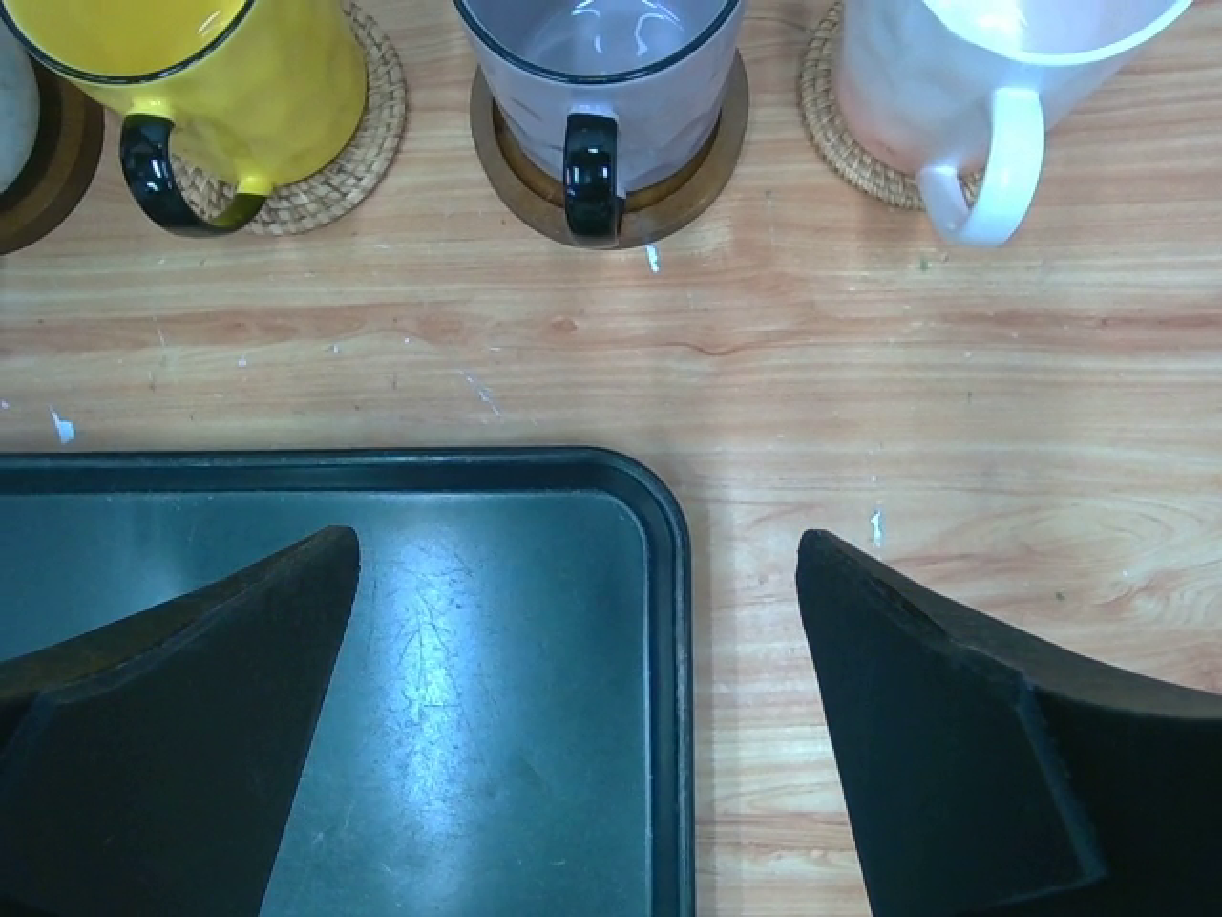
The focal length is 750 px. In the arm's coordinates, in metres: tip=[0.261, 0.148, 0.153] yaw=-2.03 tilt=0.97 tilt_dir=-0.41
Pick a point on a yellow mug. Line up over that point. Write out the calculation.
Yellow mug: pixel (252, 81)
Where the gripper would land: (612, 541)
Offset right in the picture ≈ -0.109 m
Offset up in the picture ≈ 0.144 m
Picture right, in the arm's axes = (cos(yaw), sin(yaw)) = (cos(-2.03), sin(-2.03)) = (-0.443, -0.896)
Picture up, in the arm's axes = (-sin(yaw), cos(yaw)) = (0.896, -0.443)
Move = offset right * picture right + offset up * picture up = -0.109 * (-0.443, -0.896) + 0.144 * (0.896, -0.443) = (0.177, 0.034) m
New position = tip + move = (0.261, 0.148) + (0.177, 0.034) = (0.438, 0.182) m
Length of the move = sqrt(0.177^2 + 0.034^2) = 0.180 m
Lined up already (within 0.02 m)? 0.180 >= 0.02, so no
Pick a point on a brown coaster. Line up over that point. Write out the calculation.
Brown coaster: pixel (669, 205)
Where the gripper would land: (612, 541)
Offset right in the picture ≈ 0.022 m
Offset up in the picture ≈ 0.128 m
Picture right, in the arm's axes = (cos(yaw), sin(yaw)) = (cos(-2.03), sin(-2.03)) = (-0.443, -0.896)
Picture up, in the arm's axes = (-sin(yaw), cos(yaw)) = (0.896, -0.443)
Move = offset right * picture right + offset up * picture up = 0.022 * (-0.443, -0.896) + 0.128 * (0.896, -0.443) = (0.105, -0.076) m
New position = tip + move = (0.261, 0.148) + (0.105, -0.076) = (0.366, 0.072) m
Length of the move = sqrt(0.105^2 + (-0.076)^2) = 0.130 m
Lined up already (within 0.02 m)? 0.130 >= 0.02, so no
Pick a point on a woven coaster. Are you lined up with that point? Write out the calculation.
Woven coaster: pixel (329, 195)
Where the gripper would land: (612, 541)
Offset right in the picture ≈ -0.114 m
Offset up in the picture ≈ 0.139 m
Picture right, in the arm's axes = (cos(yaw), sin(yaw)) = (cos(-2.03), sin(-2.03)) = (-0.443, -0.896)
Picture up, in the arm's axes = (-sin(yaw), cos(yaw)) = (0.896, -0.443)
Move = offset right * picture right + offset up * picture up = -0.114 * (-0.443, -0.896) + 0.139 * (0.896, -0.443) = (0.175, 0.041) m
New position = tip + move = (0.261, 0.148) + (0.175, 0.041) = (0.436, 0.189) m
Length of the move = sqrt(0.175^2 + 0.041^2) = 0.180 m
Lined up (within 0.02 m)? 0.180 >= 0.02, so no
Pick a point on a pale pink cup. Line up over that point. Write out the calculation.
Pale pink cup: pixel (951, 86)
Where the gripper would land: (612, 541)
Offset right in the picture ≈ 0.104 m
Offset up in the picture ≈ 0.133 m
Picture right, in the arm's axes = (cos(yaw), sin(yaw)) = (cos(-2.03), sin(-2.03)) = (-0.443, -0.896)
Picture up, in the arm's axes = (-sin(yaw), cos(yaw)) = (0.896, -0.443)
Move = offset right * picture right + offset up * picture up = 0.104 * (-0.443, -0.896) + 0.133 * (0.896, -0.443) = (0.073, -0.152) m
New position = tip + move = (0.261, 0.148) + (0.073, -0.152) = (0.334, -0.004) m
Length of the move = sqrt(0.073^2 + (-0.152)^2) = 0.169 m
Lined up already (within 0.02 m)? 0.169 >= 0.02, so no
